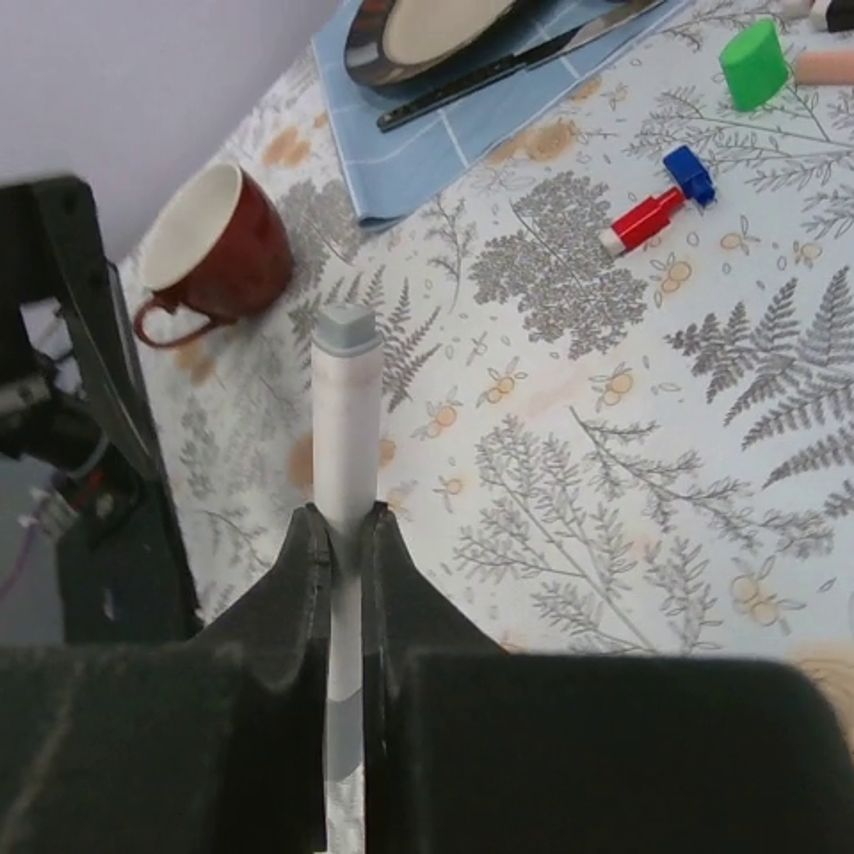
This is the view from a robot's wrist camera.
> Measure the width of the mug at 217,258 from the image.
~112 millimetres
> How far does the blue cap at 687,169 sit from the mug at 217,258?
~289 millimetres
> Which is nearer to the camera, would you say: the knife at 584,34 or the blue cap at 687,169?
the blue cap
